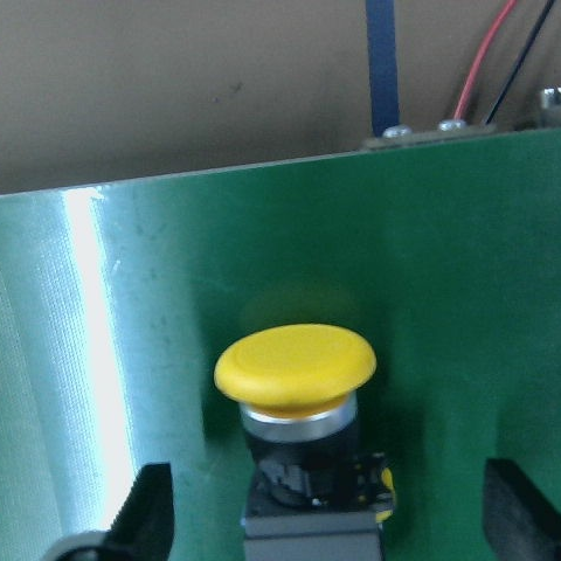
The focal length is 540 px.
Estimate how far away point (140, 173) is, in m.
0.217
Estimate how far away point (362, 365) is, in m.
0.137
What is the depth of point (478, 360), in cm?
15.3
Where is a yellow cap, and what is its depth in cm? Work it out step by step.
Position in the image: (289, 371)
Edges: (215, 370), (373, 370)
Size in the image = 373 - 215 = 158 px
True size ≈ 4.1 cm
Distance = focal length · true size / size in the image = 540 · 4.1 / 158 = 14.0 cm
